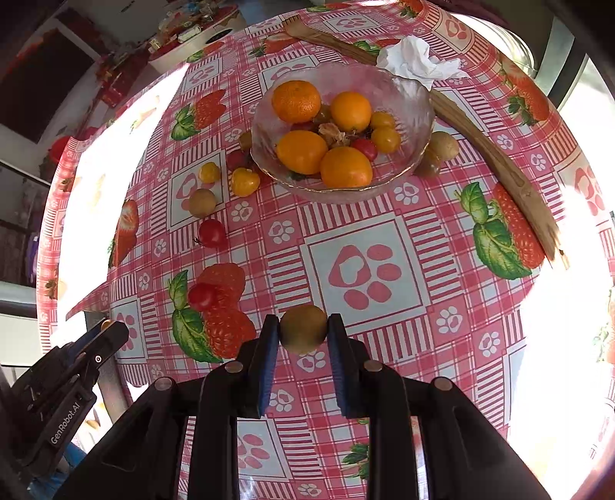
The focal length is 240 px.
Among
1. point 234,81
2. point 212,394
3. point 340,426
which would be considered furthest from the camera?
point 234,81

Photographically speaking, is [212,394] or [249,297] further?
[249,297]

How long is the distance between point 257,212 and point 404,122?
5.39 inches

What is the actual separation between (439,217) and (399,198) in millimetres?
32

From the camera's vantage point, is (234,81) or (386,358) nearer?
(386,358)

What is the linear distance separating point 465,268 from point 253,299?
154 millimetres

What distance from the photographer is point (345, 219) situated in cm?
16.4

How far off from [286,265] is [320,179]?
6.7cm

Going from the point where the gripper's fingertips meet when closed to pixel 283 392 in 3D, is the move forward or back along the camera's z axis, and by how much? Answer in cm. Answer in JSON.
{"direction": "forward", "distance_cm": 2.2}

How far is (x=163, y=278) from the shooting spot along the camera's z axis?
19.7 cm

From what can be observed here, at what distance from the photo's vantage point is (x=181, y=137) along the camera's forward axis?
234 millimetres

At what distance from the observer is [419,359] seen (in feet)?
0.43

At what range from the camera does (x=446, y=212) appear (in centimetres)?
14.5

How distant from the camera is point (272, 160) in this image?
0.16m

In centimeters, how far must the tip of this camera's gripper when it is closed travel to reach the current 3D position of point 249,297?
5.9

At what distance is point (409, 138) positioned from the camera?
0.15m

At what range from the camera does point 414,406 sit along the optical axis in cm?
6.1

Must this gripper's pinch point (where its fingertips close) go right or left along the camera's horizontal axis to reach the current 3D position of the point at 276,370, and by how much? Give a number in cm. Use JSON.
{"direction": "left", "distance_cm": 1.9}

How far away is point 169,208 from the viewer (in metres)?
0.21

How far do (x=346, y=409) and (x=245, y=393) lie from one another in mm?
33

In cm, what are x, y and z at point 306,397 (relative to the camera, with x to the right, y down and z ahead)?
(0.4, 9.4, 14.6)

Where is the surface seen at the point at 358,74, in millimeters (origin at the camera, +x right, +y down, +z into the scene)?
(45, -148, 139)

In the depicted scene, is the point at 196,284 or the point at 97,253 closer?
the point at 196,284

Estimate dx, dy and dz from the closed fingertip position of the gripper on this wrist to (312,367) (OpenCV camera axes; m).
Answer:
(0.006, 0.035, 0.021)

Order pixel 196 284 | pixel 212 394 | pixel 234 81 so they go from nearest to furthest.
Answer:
pixel 212 394, pixel 196 284, pixel 234 81

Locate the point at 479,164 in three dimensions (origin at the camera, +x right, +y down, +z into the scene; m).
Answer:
(0.147, -0.081, 0.142)

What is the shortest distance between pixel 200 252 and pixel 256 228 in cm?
5.6
